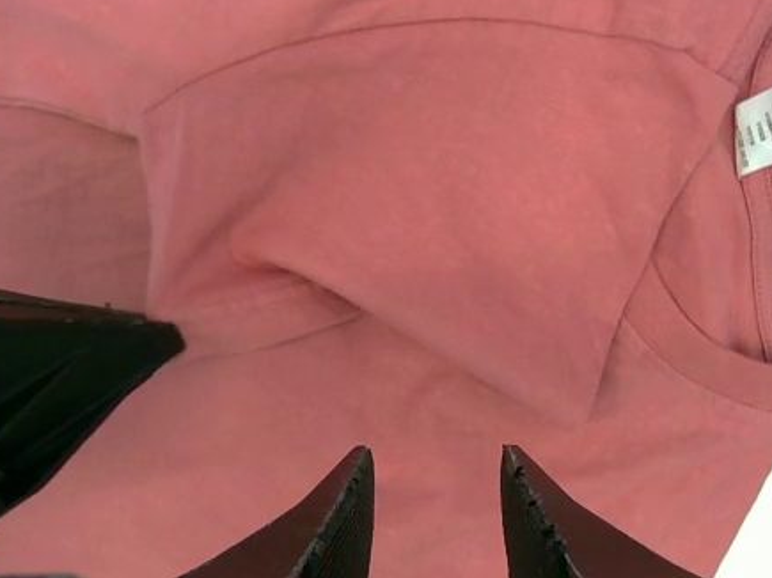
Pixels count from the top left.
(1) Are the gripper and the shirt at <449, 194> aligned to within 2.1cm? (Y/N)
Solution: N.
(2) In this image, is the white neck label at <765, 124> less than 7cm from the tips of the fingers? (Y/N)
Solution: N.
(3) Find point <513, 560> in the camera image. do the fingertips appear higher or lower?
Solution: The fingertips are higher in the camera image.
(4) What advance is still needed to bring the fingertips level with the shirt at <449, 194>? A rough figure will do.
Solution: Around 6in forward.
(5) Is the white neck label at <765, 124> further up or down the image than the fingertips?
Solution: In the image, the white neck label at <765, 124> appears further up.
